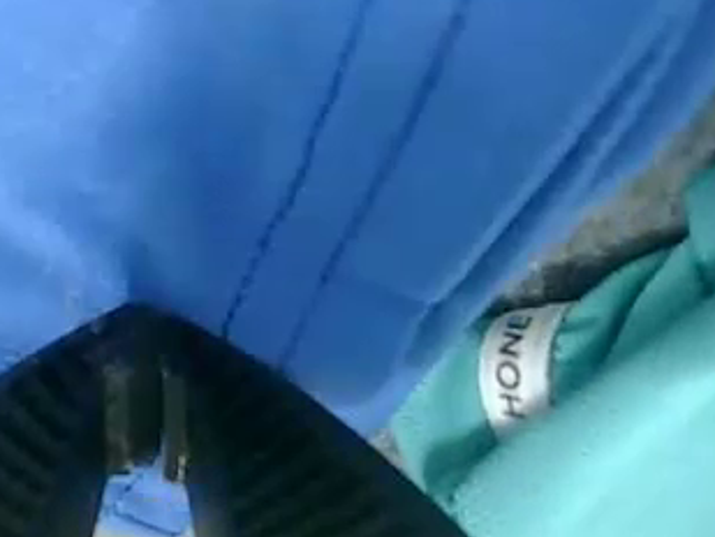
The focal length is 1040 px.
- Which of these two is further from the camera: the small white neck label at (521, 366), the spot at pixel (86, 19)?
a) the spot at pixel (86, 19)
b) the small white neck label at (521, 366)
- b
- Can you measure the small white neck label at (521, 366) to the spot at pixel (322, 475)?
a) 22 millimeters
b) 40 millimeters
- b
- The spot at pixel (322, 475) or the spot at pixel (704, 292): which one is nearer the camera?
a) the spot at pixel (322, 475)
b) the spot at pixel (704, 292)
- a
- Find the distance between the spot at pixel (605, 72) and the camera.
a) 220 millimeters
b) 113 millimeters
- b
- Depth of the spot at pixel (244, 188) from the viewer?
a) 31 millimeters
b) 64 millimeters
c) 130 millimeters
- c
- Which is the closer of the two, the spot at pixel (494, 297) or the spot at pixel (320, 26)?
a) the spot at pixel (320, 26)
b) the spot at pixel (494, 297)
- a
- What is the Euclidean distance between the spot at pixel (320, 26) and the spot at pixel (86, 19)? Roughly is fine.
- 27 millimeters
